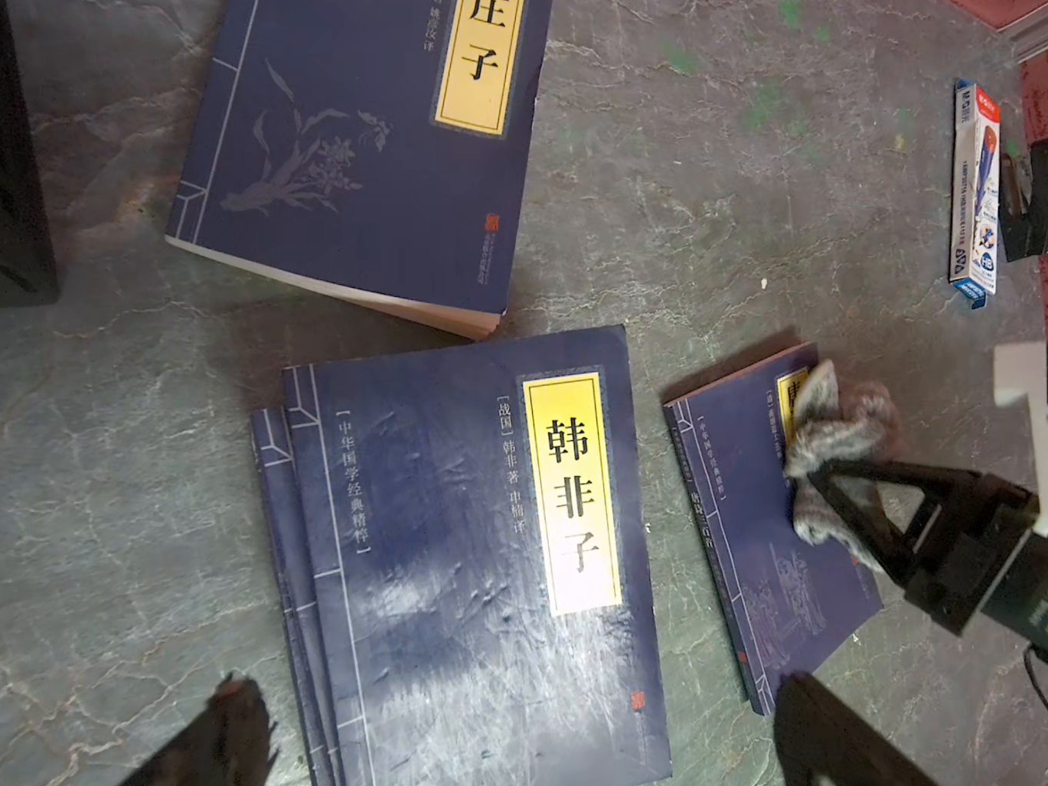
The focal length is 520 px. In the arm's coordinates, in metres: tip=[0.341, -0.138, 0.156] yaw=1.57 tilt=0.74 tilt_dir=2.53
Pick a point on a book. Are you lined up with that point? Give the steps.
Book: pixel (357, 156)
Spot straight below the gripper: (396, 594)
Gap right in the image ≈ -0.012 m
Gap up in the image ≈ 0.165 m
Image right, in the arm's axes = (cos(yaw), sin(yaw)) = (cos(1.57), sin(1.57)) = (0.001, 1.000)
Image up, in the arm's axes = (-sin(yaw), cos(yaw)) = (-1.000, 0.001)
Move = gap right × image right + gap up × image up = -0.012 × (0.001, 1.000) + 0.165 × (-1.000, 0.001) = (-0.165, -0.012) m
New position = tip + move = (0.341, -0.138) + (-0.165, -0.012) = (0.176, -0.150) m
Length of the move = √((-0.165)² + (-0.012)²) = 0.165 m
Lined up (within 0.02 m)? 0.165 ≥ 0.02, so no
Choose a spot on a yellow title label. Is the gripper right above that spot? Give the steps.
Yellow title label: pixel (791, 383)
Spot straight below the gripper: (396, 594)
Gap right in the image ≈ 0.272 m
Gap up in the image ≈ 0.093 m
Image right, in the arm's axes = (cos(yaw), sin(yaw)) = (cos(1.57), sin(1.57)) = (0.001, 1.000)
Image up, in the arm's axes = (-sin(yaw), cos(yaw)) = (-1.000, 0.001)
Move = gap right × image right + gap up × image up = 0.272 × (0.001, 1.000) + 0.093 × (-1.000, 0.001) = (-0.093, 0.272) m
New position = tip + move = (0.341, -0.138) + (-0.093, 0.272) = (0.248, 0.134) m
Length of the move = √((-0.093)² + 0.272²) = 0.287 m
Lined up (within 0.02 m)? 0.287 ≥ 0.02, so no
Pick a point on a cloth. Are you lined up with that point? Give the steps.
Cloth: pixel (847, 427)
Spot straight below the gripper: (396, 594)
Gap right in the image ≈ 0.274 m
Gap up in the image ≈ 0.063 m
Image right, in the arm's axes = (cos(yaw), sin(yaw)) = (cos(1.57), sin(1.57)) = (0.001, 1.000)
Image up, in the arm's axes = (-sin(yaw), cos(yaw)) = (-1.000, 0.001)
Move = gap right × image right + gap up × image up = 0.274 × (0.001, 1.000) + 0.063 × (-1.000, 0.001) = (-0.063, 0.274) m
New position = tip + move = (0.341, -0.138) + (-0.063, 0.274) = (0.278, 0.136) m
Length of the move = √((-0.063)² + 0.274²) = 0.281 m
Lined up (within 0.02 m)? 0.281 ≥ 0.02, so no
